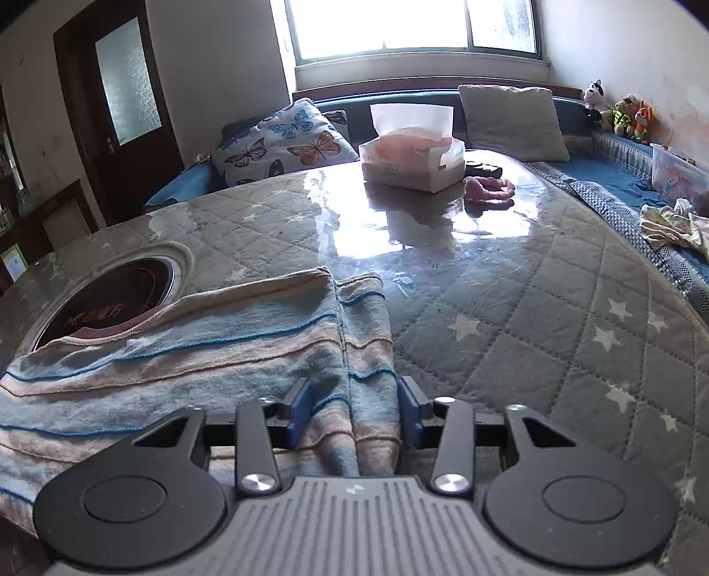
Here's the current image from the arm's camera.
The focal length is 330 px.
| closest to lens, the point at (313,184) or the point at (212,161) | point at (313,184) |
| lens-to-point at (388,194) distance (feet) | 1.3 |
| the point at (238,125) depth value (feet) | 5.3 |
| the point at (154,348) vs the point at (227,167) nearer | point at (154,348) |
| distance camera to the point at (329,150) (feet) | 4.6 |
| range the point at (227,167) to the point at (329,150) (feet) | 1.6 |
